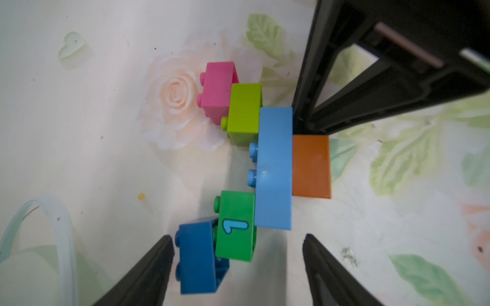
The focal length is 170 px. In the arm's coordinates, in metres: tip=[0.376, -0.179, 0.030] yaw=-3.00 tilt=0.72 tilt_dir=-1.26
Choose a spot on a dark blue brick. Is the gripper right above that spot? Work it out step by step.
Dark blue brick: at (197, 259)
Spot straight below the gripper: (240, 245)
Error right in the picture: about -0.023 m
Error up in the picture: about -0.008 m
Picture right, in the arm's axes = (cos(yaw), sin(yaw)) = (cos(-3.00), sin(-3.00)) = (-0.990, -0.141)
Picture up, in the arm's axes = (-sin(yaw), cos(yaw)) = (0.141, -0.990)
Move = error right * picture right + error up * picture up = -0.023 * (-0.990, -0.141) + (-0.008) * (0.141, -0.990) = (0.022, 0.011) m
Target = tip + move = (0.376, -0.179) + (0.022, 0.011) = (0.398, -0.168) m
Length of the move = sqrt(0.022^2 + 0.011^2) = 0.025 m
Lined up (within 0.02 m)? 0.025 >= 0.02, so no
